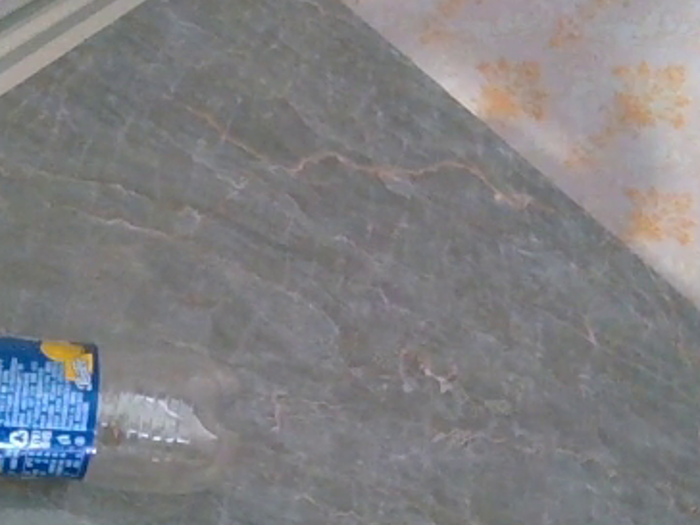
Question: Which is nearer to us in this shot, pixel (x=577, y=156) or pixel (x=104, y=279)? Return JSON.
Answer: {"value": "pixel (x=104, y=279)"}

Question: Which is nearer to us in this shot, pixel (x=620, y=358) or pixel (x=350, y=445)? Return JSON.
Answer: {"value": "pixel (x=350, y=445)"}

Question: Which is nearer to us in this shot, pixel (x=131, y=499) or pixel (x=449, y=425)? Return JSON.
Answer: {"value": "pixel (x=131, y=499)"}

